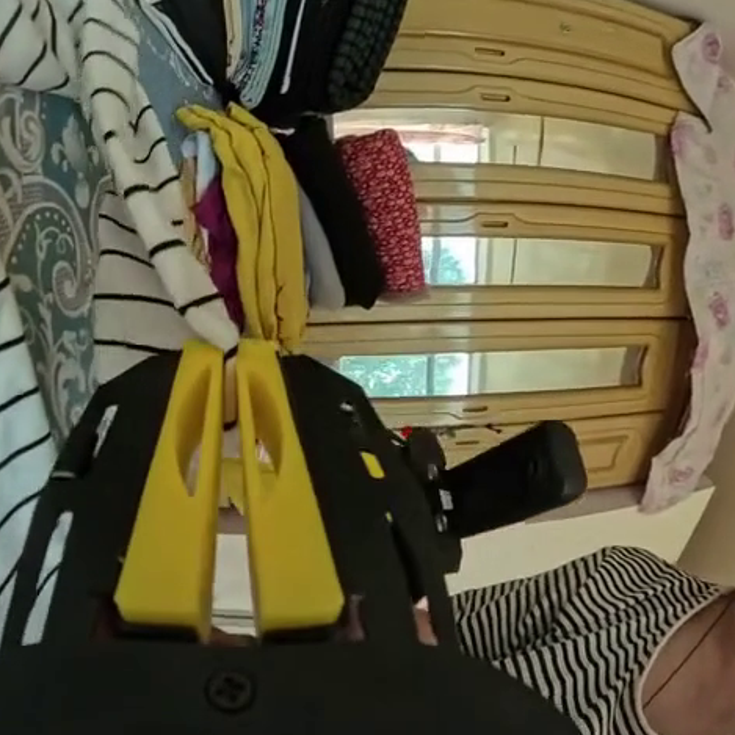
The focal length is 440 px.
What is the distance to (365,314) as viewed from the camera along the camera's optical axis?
56.42 inches

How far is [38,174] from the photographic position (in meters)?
0.18

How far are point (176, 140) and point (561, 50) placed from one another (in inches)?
51.48

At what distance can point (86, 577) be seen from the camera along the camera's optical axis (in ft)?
0.18

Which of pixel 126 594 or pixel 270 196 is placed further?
pixel 270 196

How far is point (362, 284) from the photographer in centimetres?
95.9

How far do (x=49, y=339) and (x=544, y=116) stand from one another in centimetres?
148.1

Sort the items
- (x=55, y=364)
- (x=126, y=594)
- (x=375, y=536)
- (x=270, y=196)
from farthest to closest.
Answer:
(x=270, y=196) → (x=55, y=364) → (x=375, y=536) → (x=126, y=594)

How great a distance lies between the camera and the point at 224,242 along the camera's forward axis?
1.647ft

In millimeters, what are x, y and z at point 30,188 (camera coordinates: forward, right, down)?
(179, -178, -101)

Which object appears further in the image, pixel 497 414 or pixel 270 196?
pixel 497 414

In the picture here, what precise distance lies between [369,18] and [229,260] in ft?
1.84

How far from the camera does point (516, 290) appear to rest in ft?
4.80

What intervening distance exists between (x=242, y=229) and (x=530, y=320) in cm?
124.8

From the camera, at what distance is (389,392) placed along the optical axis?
61.86 inches

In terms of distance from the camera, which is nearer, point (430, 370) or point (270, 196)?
point (270, 196)

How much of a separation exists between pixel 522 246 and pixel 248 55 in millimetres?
1051

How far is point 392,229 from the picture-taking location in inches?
36.35

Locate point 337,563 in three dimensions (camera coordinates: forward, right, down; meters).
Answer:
(0.070, -0.004, 0.033)

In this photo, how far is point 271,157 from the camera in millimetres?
503

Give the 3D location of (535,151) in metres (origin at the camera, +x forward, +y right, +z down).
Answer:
(1.281, 0.561, -0.654)

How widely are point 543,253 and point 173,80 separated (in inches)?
51.05

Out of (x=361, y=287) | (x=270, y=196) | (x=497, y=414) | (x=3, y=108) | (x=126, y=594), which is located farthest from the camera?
(x=497, y=414)
